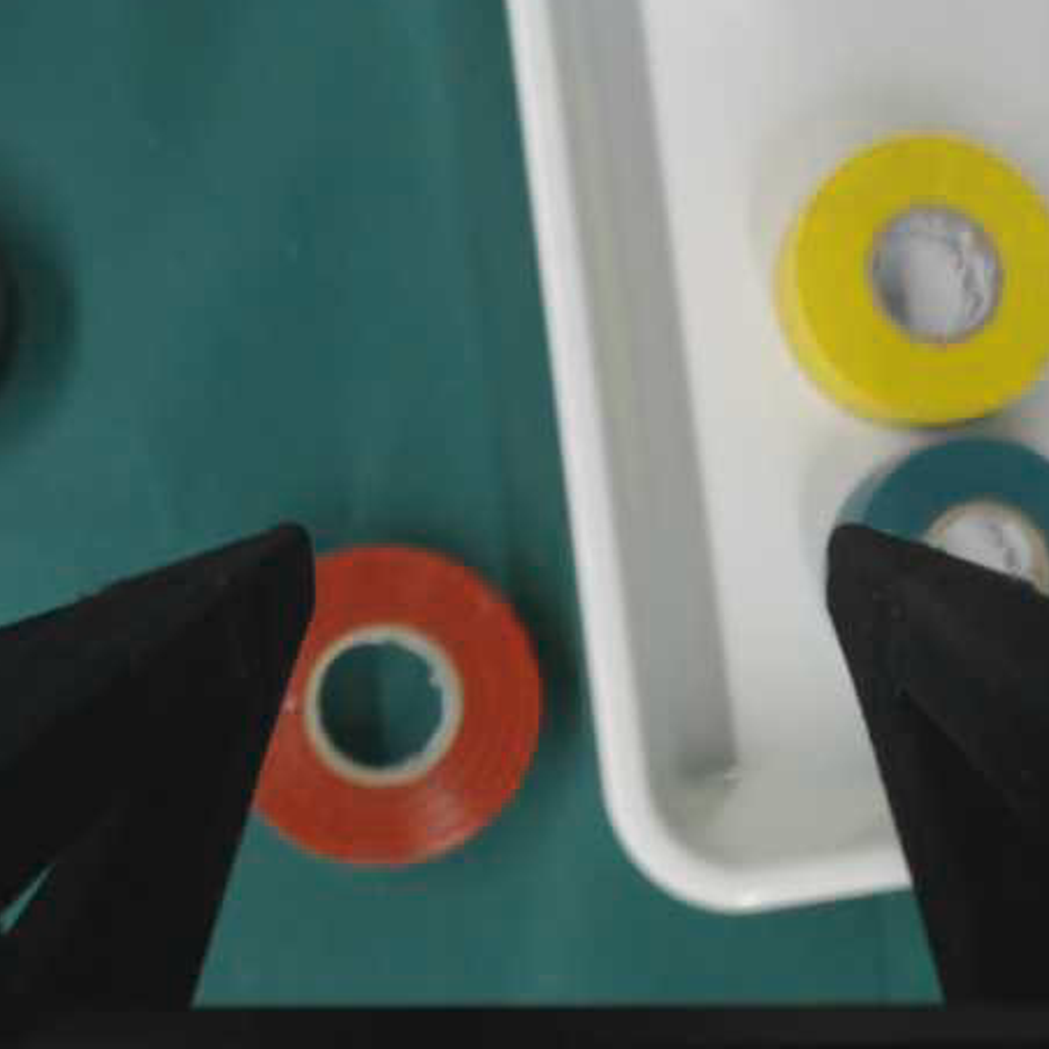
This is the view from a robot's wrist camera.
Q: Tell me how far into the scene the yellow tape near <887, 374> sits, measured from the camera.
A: 37.4 centimetres
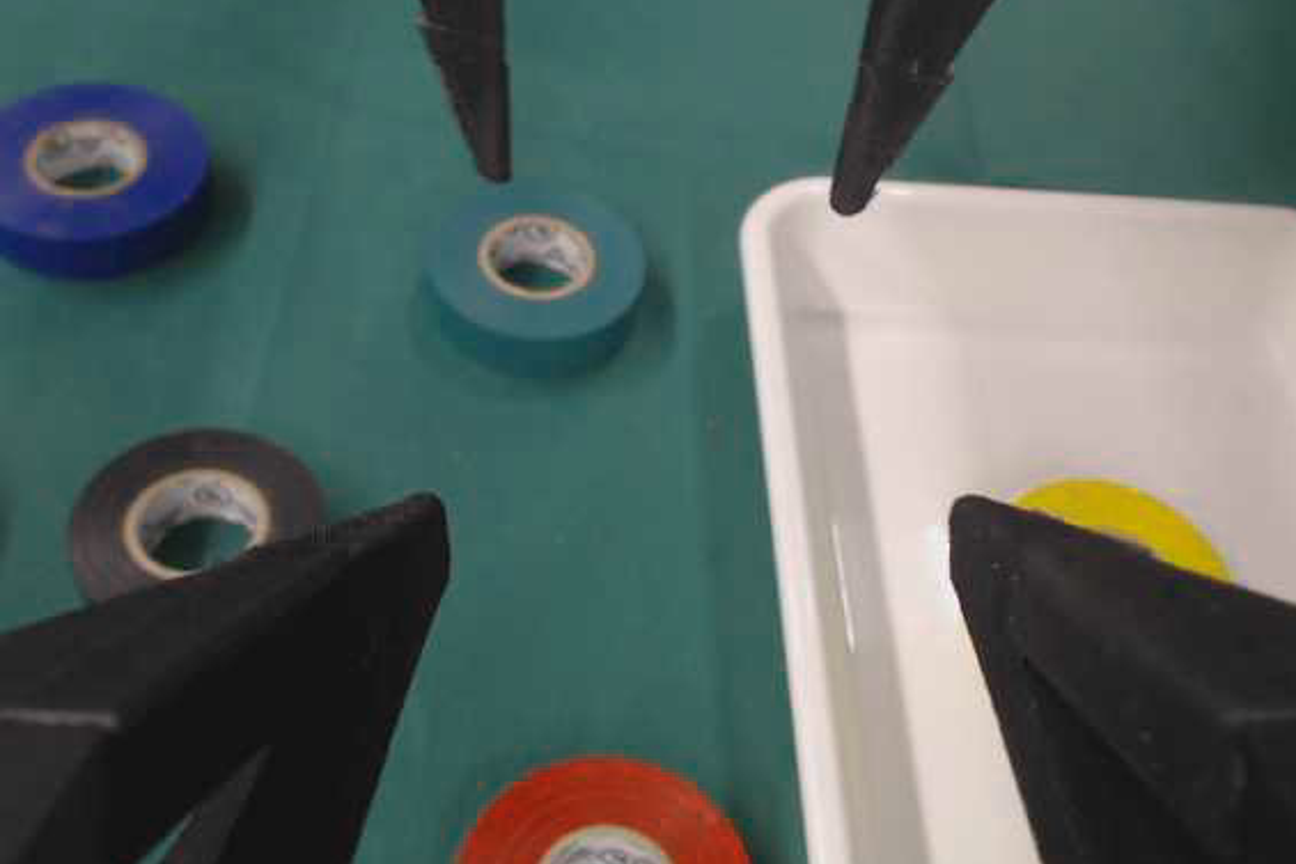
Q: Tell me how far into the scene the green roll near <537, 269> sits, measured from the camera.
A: 48.6 centimetres
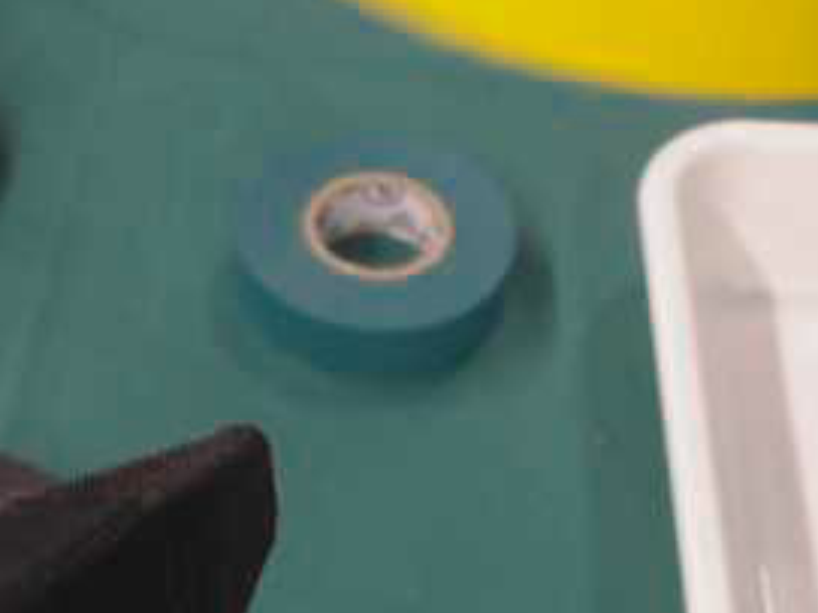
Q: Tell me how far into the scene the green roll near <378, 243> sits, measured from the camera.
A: 49.3 centimetres
